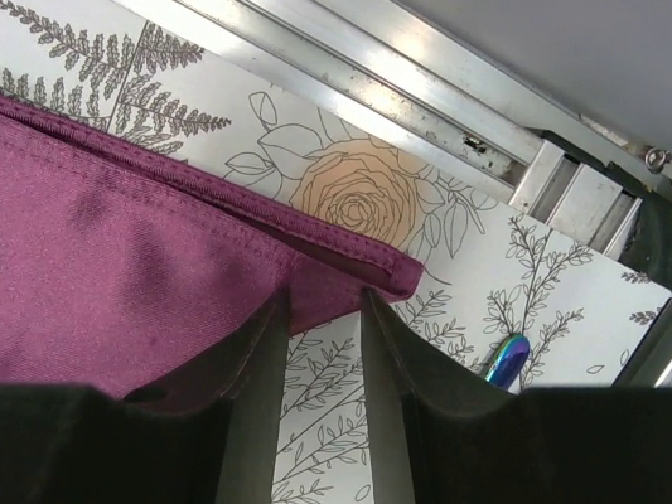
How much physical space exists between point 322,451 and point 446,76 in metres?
0.135

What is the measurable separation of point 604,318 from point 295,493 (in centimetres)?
12.8

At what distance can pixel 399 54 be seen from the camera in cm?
15.3

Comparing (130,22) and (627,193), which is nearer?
(130,22)

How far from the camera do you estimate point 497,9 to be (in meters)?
0.135

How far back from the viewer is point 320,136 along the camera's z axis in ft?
0.465

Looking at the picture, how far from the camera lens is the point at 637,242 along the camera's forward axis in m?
0.191

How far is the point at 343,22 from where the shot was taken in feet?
0.474

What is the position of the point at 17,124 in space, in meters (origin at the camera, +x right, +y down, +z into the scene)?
(-0.078, -0.031, 0.117)

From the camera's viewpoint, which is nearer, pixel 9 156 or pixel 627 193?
pixel 9 156

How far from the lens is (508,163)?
0.581ft

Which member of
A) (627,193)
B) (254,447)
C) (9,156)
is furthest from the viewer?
(627,193)

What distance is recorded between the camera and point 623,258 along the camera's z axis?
192 millimetres

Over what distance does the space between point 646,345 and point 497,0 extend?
143 mm

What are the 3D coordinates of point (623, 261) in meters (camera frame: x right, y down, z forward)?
(0.111, 0.004, 0.192)

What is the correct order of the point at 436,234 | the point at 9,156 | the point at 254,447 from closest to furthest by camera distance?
the point at 254,447
the point at 9,156
the point at 436,234

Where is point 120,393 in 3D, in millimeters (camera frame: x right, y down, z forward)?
(-64, 42, 147)

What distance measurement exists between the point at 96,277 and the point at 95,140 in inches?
1.47

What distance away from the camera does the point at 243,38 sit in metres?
0.143

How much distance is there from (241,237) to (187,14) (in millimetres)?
65

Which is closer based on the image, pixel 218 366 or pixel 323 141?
pixel 218 366

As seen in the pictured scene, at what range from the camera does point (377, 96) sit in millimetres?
158

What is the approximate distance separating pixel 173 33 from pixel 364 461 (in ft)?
0.499
